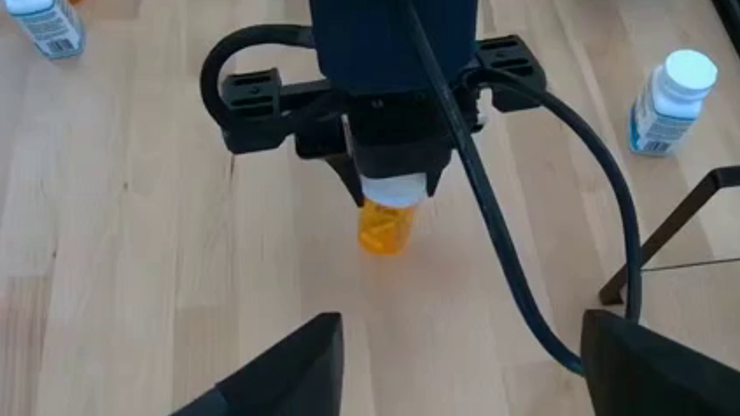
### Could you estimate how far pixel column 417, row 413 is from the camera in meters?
~0.387 m

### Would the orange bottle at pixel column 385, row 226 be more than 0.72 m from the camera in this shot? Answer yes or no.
no

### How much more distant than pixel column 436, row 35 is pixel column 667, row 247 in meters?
~0.230 m

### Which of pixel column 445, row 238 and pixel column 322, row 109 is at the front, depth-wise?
pixel column 322, row 109

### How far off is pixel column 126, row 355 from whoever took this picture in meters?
~0.418 m

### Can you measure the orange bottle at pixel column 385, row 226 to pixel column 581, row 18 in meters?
~0.325 m

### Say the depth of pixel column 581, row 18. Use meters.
~0.556 m

